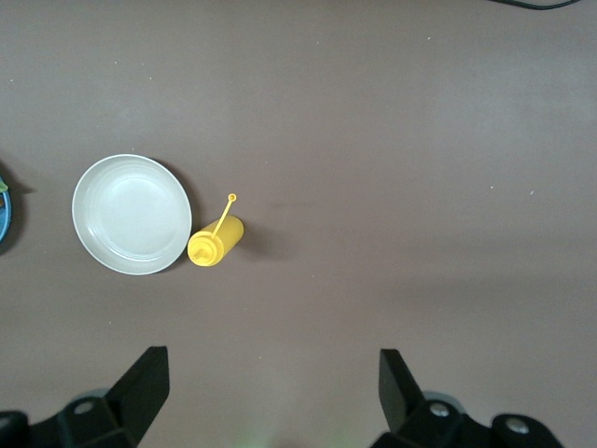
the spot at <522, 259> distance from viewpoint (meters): 0.591
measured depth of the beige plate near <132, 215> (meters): 0.604
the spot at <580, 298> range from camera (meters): 0.599
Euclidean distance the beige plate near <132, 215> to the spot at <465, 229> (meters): 0.552
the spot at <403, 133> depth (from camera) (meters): 0.563
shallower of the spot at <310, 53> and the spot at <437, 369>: spot at <310, 53>
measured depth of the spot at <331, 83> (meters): 0.555
